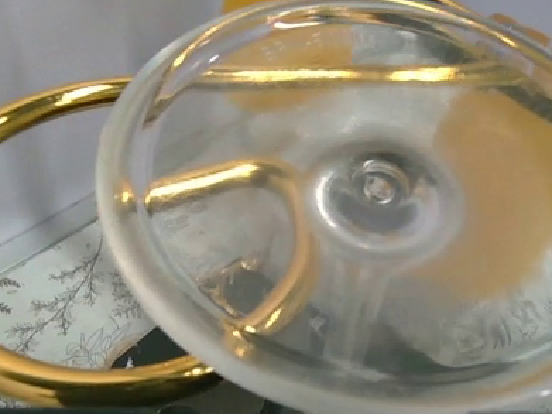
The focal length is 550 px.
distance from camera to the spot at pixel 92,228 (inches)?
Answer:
I'd estimate 16.9 in.
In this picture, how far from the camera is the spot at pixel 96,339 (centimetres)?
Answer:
Close to 37.0 cm.
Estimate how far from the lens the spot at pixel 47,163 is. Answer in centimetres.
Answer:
41.6 cm.
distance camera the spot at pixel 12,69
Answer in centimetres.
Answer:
It's roughly 35.2 cm from the lens.
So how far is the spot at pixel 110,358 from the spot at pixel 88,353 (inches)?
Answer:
Somewhere around 0.6 in.
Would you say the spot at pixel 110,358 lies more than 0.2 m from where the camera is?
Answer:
yes
